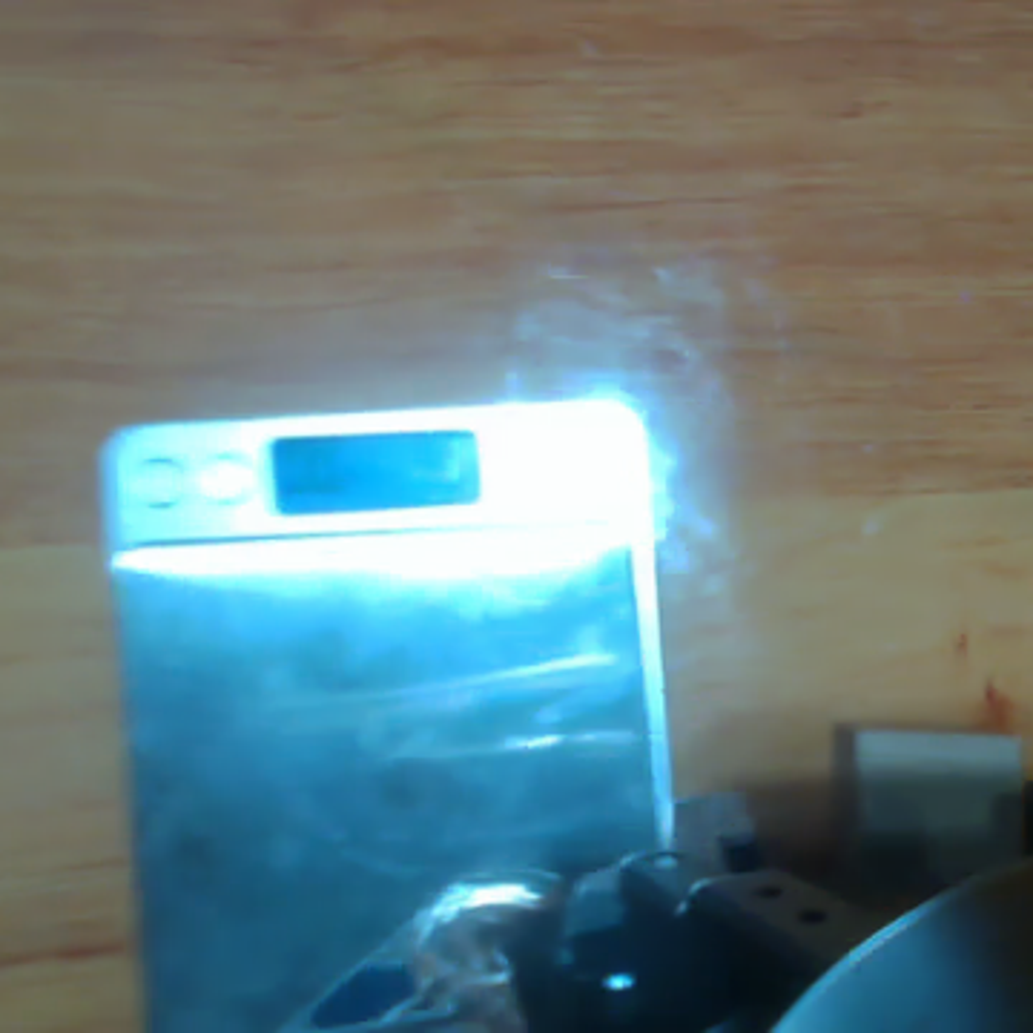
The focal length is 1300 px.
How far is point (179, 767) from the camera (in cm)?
25.2
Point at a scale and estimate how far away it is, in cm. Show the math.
Location: (385, 563)
Opposite edges: (126, 734), (662, 699)
Size in the image = √((662 − 126)² + (734 − 699)²) = 537 px
Physical size ≈ 10.4 cm
Distance = focal length × physical size ÷ size in the image = 1300 × 10.4 ÷ 537 = 25.2 cm
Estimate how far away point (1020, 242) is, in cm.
27.5
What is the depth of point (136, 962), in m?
0.27
